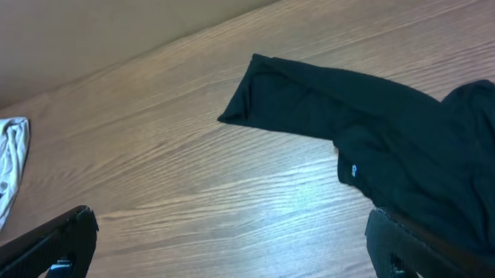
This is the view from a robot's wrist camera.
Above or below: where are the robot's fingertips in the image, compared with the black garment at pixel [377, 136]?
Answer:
below
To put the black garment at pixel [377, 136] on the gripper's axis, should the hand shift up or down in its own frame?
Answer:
down
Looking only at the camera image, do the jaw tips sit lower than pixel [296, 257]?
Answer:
no
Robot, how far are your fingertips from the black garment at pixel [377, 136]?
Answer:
16.7 in
